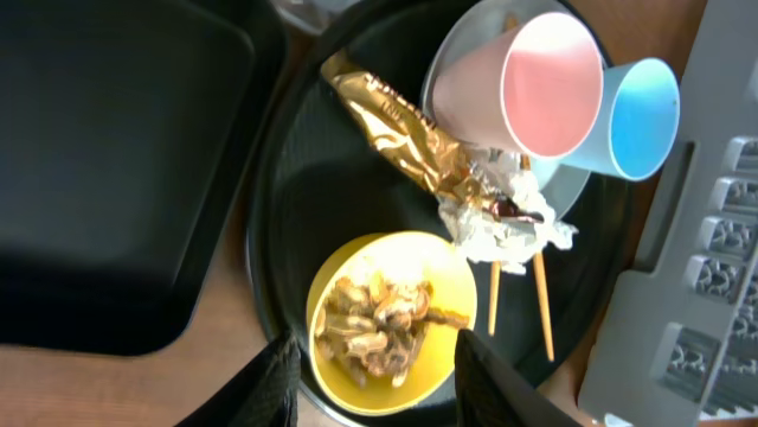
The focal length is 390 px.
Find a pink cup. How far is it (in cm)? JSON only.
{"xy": [516, 94], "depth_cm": 24.3}
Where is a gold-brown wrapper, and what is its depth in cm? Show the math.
Location: (419, 148)
Edges: (393, 164), (428, 120)
Size in the image = √((428 - 393)² + (164 - 120)²) = 56 px
Real size ≈ 3.5 cm
Distance = focal length × real size / size in the image = 390 × 3.5 / 56 = 24.4 cm
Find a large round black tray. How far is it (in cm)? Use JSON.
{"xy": [333, 196], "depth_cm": 25.9}
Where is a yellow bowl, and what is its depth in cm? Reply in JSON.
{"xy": [338, 386], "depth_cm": 24.5}
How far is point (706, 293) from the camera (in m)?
0.37
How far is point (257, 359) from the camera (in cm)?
7.6
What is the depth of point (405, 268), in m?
0.28
